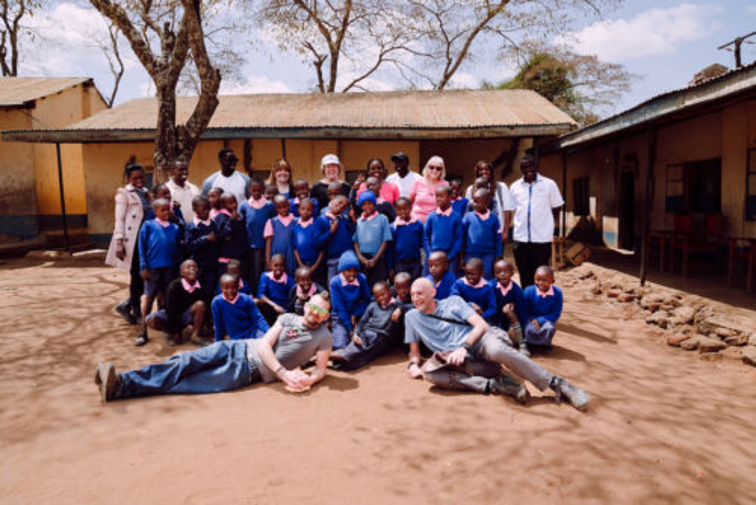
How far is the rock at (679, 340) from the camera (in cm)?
534.4
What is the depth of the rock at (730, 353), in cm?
493.9
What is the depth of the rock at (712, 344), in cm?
505.1
